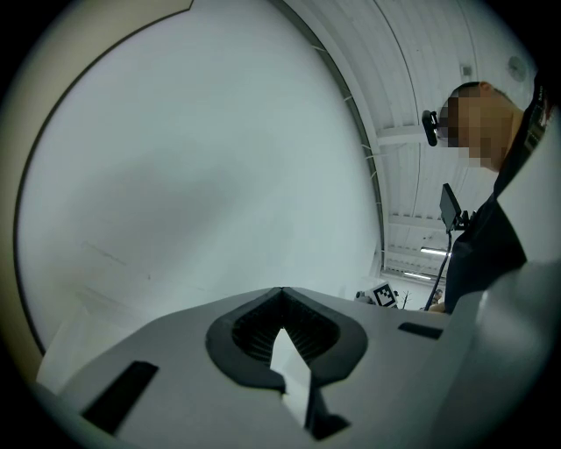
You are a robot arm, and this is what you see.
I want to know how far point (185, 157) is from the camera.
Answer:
29.6 centimetres
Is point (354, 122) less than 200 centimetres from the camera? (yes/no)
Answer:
yes
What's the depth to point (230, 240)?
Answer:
41.8 centimetres
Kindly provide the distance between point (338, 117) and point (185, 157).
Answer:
126.9 centimetres
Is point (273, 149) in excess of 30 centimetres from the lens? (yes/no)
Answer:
yes
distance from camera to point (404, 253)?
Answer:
338.4 centimetres
